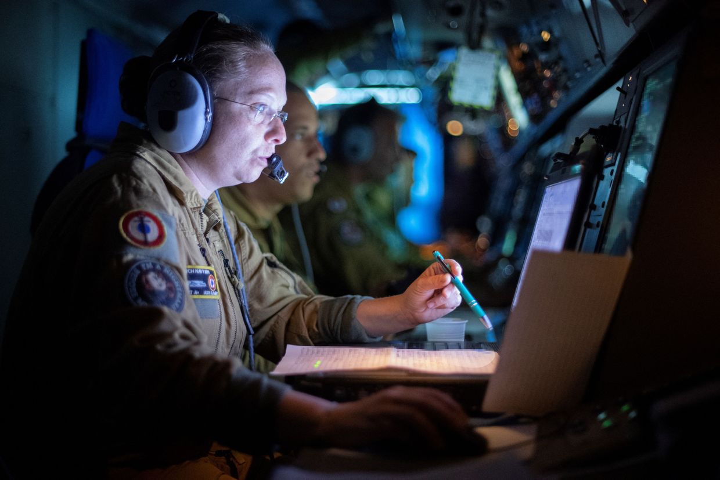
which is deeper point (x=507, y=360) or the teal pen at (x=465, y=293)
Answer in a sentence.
The teal pen at (x=465, y=293), it's more distant.
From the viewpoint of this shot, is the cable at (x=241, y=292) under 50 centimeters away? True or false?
false
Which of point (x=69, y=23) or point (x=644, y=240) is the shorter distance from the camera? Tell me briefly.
Point (x=644, y=240), it seems.
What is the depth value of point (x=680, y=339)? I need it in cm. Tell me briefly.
Roughly 68.9 centimeters from the viewpoint.
